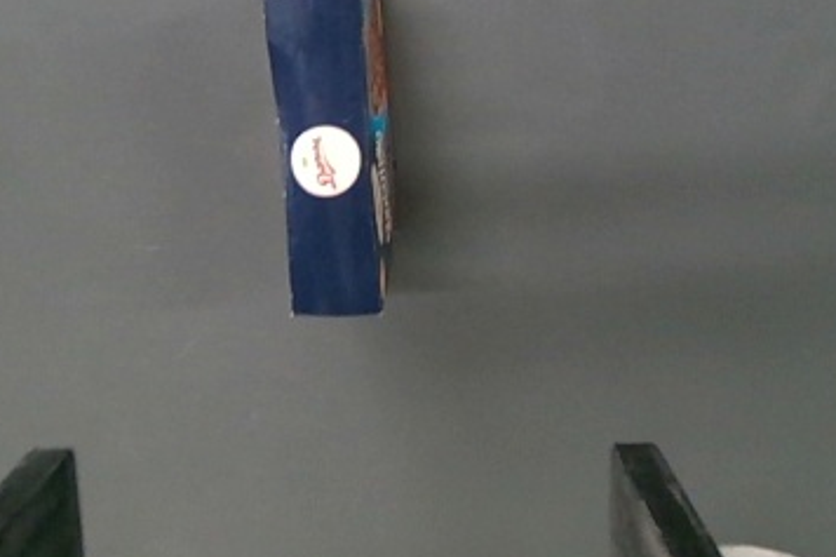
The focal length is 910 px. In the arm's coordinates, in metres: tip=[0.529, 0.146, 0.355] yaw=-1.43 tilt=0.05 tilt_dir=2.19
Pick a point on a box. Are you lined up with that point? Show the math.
Box: pixel (329, 182)
Where the gripper would land: (405, 125)
Error right in the image: about -0.029 m
Error up in the image: about -0.005 m
Image right, in the arm's axes = (cos(yaw), sin(yaw)) = (cos(-1.43), sin(-1.43)) = (0.140, -0.990)
Image up, in the arm's axes = (-sin(yaw), cos(yaw)) = (0.990, 0.140)
Move = error right * image right + error up * image up = -0.029 * (0.140, -0.990) + (-0.005) * (0.990, 0.140) = (-0.009, 0.028) m
Goal = tip + move = (0.529, 0.146) + (-0.009, 0.028) = (0.520, 0.174) m
Distance to move = sqrt((-0.009)^2 + 0.028^2) = 0.029 m
Lined up (within 0.02 m)? 0.029 >= 0.02, so no
